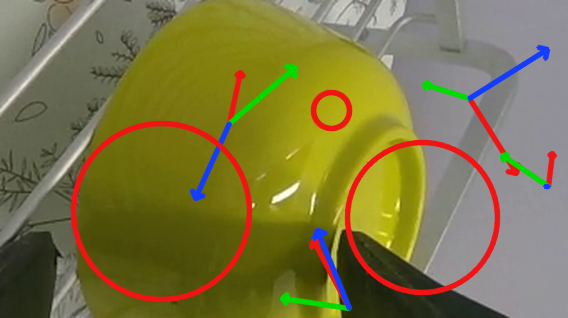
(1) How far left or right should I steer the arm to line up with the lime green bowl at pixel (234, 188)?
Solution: Around 0.8 cm right.
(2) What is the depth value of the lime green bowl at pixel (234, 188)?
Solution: The lime green bowl at pixel (234, 188) sits about 14.0 cm away.
